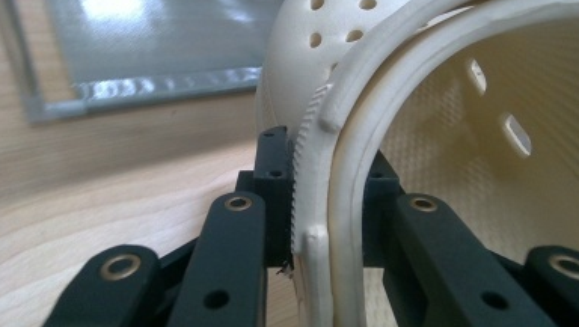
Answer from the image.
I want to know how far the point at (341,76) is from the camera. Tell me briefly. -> Approximately 0.077 meters.
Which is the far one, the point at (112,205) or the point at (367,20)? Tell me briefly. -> Probably the point at (112,205).
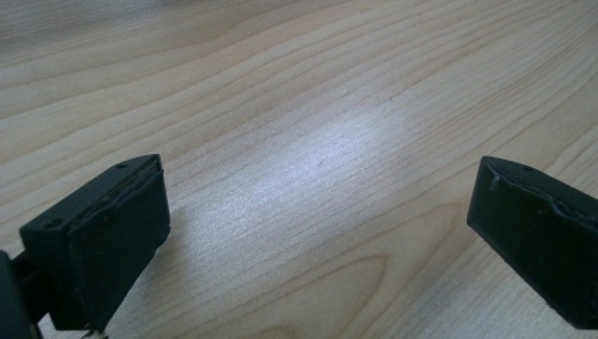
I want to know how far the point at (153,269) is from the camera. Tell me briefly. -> Approximately 0.097 meters.
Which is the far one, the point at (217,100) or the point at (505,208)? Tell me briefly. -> Probably the point at (217,100).
